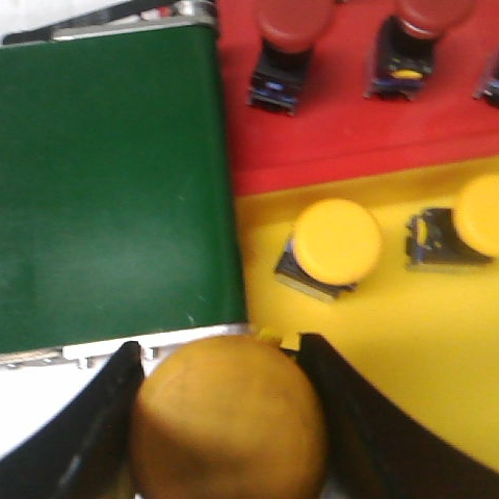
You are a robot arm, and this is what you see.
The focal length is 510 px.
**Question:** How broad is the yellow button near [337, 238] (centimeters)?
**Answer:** 3.6cm

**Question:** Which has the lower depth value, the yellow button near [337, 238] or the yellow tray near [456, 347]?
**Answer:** the yellow button

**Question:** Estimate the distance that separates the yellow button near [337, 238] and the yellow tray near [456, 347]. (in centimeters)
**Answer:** 11.8cm

